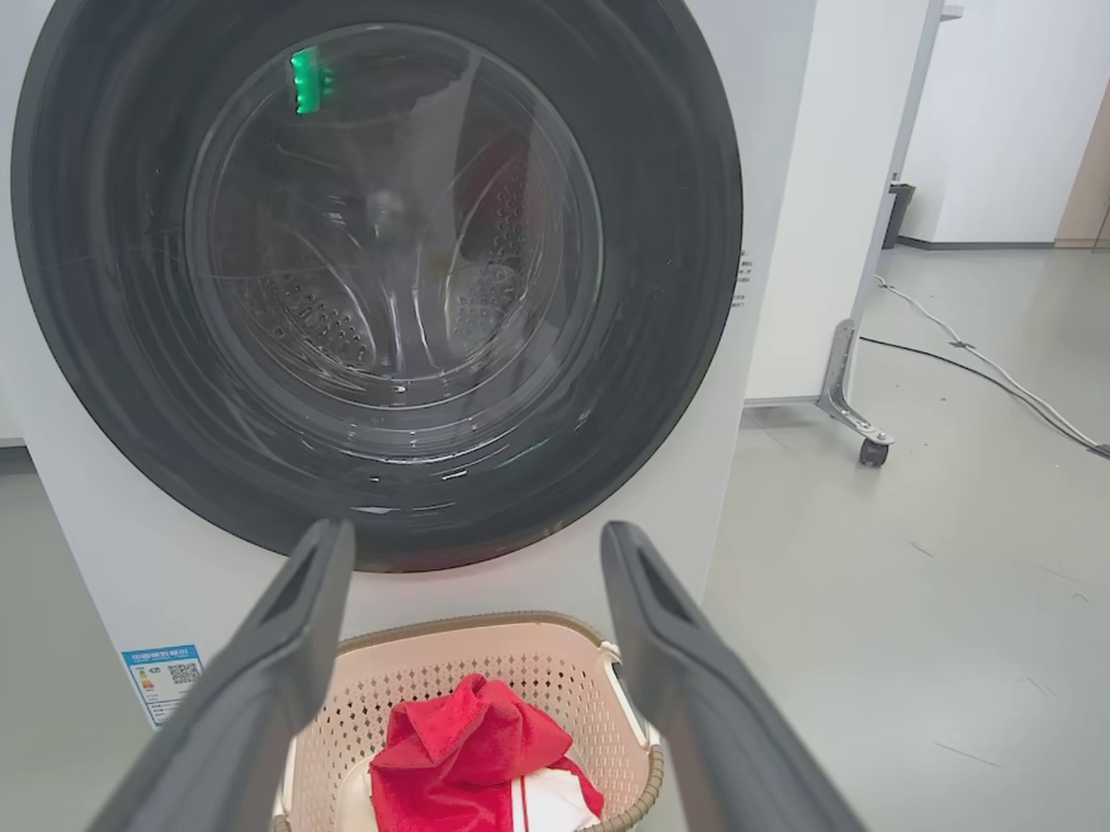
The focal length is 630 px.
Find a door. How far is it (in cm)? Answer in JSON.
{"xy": [387, 284], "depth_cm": 47.2}
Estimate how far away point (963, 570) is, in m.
0.82
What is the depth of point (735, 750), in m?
0.06
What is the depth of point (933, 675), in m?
0.66
